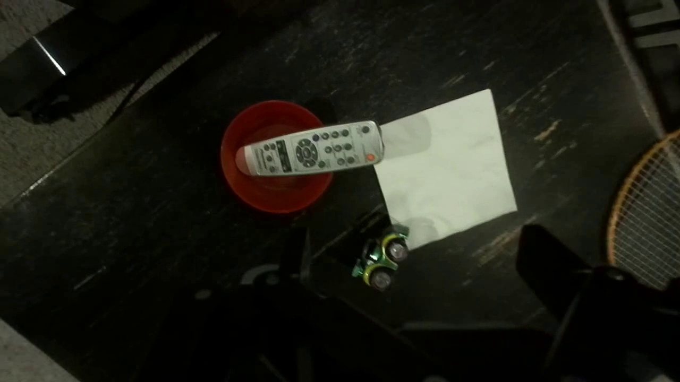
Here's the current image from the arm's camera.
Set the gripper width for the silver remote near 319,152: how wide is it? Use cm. 4.6 centimeters.
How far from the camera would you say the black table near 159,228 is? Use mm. 461 millimeters.
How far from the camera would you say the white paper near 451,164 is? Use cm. 49.6 centimeters.
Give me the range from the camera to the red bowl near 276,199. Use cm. 44.5 centimeters.
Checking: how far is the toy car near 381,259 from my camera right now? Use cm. 45.4 centimeters.
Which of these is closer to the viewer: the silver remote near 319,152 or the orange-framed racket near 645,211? The silver remote.
